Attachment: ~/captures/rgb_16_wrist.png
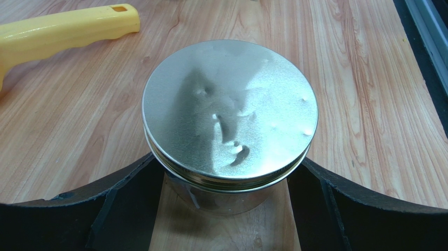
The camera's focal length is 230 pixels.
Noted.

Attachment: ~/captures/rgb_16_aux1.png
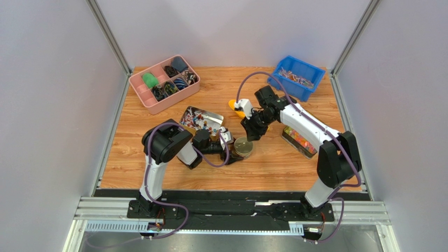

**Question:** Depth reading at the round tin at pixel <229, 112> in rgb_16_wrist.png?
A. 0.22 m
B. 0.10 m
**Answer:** B

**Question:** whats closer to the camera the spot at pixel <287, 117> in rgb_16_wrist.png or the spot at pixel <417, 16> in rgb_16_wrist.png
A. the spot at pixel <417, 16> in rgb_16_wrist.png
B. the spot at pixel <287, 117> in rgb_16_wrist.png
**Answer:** B

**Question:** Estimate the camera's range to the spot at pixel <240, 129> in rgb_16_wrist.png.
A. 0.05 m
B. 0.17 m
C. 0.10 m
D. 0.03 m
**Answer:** C

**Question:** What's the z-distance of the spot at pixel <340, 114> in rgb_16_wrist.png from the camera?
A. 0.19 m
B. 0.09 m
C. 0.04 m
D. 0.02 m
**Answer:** A

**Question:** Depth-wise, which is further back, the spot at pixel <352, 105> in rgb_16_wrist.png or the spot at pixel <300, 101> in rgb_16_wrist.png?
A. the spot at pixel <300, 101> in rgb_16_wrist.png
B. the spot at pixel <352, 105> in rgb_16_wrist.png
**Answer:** B

